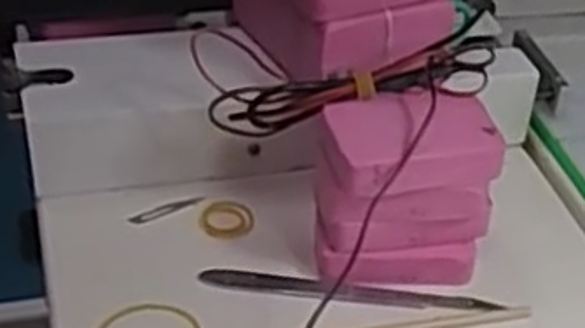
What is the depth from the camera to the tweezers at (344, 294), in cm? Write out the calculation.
Opposite edges: (198, 276), (507, 309)
Actual size across the line of sight ≈ 13.9 cm
Size in pixels = sqrt((507 - 198)^2 + (309 - 276)^2) = 311 px
Focal length ≈ 1050 px
Distance from the camera = focal length * actual size / size in pixels = 1050 * 13.9 / 311 = 46.9 cm
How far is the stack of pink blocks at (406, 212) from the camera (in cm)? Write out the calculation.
Opposite edges: (409, 91), (409, 284)
Actual size across the line of sight ≈ 8.6 cm
Size in pixels = 284 - 91 = 193 px
Distance from the camera = focal length * actual size / size in pixels = 1050 * 8.6 / 193 = 46.8 cm
